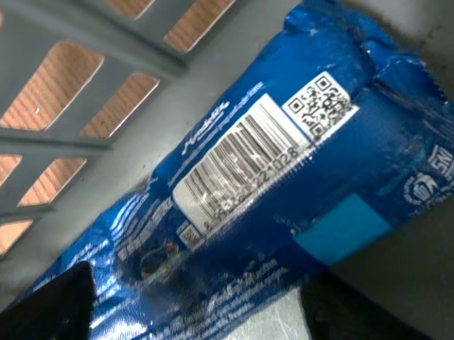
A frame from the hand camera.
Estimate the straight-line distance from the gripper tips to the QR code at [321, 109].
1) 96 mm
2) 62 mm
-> 2
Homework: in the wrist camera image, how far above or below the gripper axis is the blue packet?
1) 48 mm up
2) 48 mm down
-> 1
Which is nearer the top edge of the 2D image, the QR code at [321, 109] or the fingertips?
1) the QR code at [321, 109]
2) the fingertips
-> 1
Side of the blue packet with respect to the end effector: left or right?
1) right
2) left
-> 1
